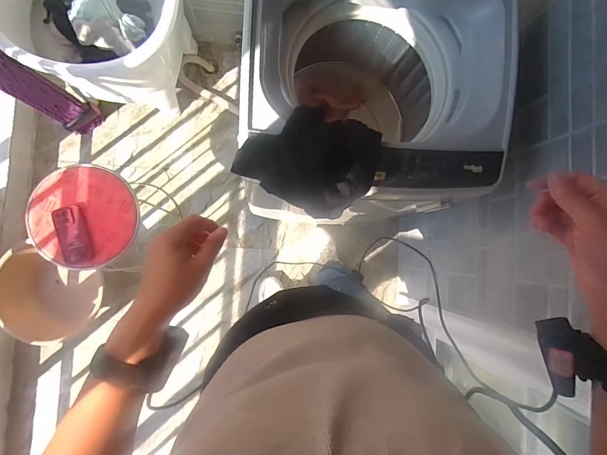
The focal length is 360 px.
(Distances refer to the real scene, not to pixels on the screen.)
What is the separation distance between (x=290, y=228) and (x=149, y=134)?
2.110 ft

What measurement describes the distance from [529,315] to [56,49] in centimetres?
144.3

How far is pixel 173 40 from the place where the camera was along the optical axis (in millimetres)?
1131

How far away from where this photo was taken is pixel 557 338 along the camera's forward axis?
338 mm

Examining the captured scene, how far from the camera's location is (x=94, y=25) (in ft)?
3.139

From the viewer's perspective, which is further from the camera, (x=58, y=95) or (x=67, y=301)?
(x=67, y=301)

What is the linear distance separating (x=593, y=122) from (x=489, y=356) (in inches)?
23.62

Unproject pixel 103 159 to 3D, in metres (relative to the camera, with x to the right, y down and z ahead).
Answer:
(-0.740, -0.252, 1.319)

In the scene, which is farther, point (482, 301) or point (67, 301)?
point (67, 301)

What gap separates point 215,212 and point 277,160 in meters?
0.840

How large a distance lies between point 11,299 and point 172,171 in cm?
68.5

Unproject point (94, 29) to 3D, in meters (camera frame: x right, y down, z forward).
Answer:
(-0.565, -0.536, 0.962)

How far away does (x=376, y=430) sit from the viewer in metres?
0.214

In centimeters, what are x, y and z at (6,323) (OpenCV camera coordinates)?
(-100.4, 32.3, 120.2)

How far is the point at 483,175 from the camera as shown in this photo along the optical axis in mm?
662

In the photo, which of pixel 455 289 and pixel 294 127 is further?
pixel 455 289

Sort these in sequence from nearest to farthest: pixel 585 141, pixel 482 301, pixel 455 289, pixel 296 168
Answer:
pixel 296 168, pixel 585 141, pixel 482 301, pixel 455 289

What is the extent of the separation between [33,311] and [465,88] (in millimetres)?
1498

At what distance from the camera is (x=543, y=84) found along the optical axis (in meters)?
0.743

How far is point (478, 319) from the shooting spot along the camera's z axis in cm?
93.9

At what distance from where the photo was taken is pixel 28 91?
103.6 cm

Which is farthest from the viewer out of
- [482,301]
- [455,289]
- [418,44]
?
[455,289]

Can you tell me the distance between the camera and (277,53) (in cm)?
63.4
